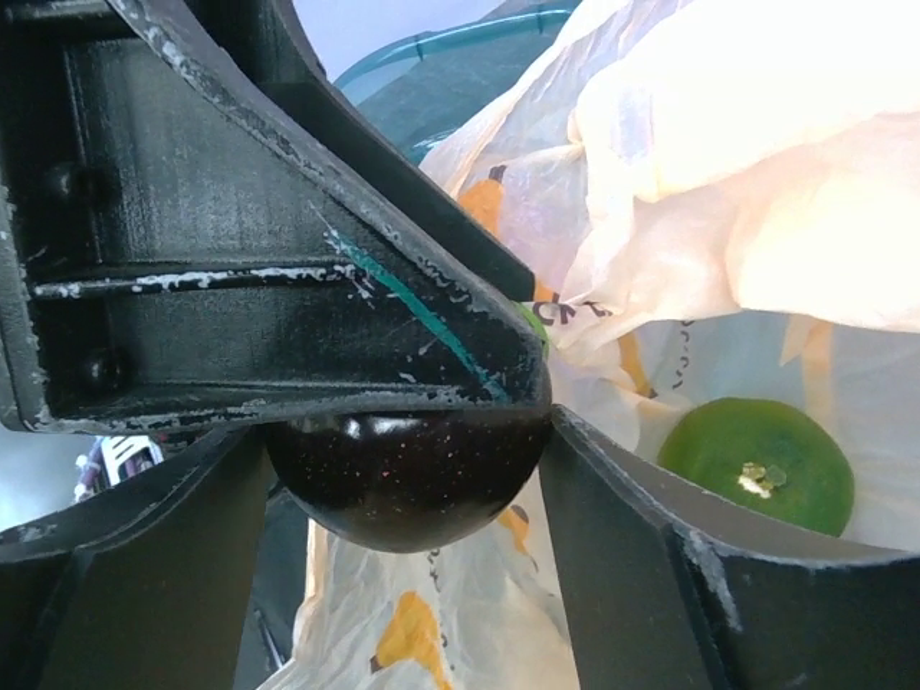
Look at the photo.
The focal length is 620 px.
**Which way, left or right, should the green fruit at pixel (751, 449) be dragged across the image to reach the dark purple fruit at pixel (403, 480)?**
left

**Does a 0.13 metres forward stroke of the gripper leave the fingertips short of the green fruit at pixel (751, 449)? Yes or no?**
No

